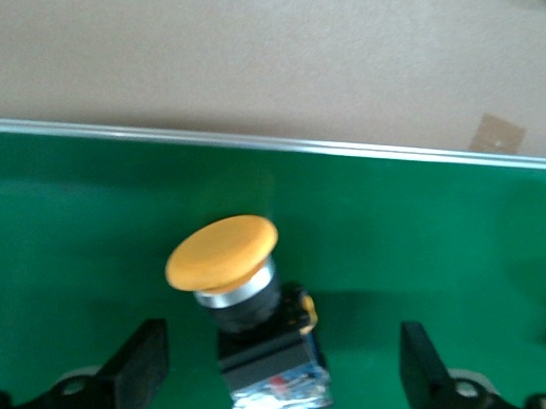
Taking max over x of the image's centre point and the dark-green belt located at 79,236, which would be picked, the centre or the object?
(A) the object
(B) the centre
(B)
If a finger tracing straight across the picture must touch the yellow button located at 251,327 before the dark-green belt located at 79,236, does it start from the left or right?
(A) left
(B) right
(B)
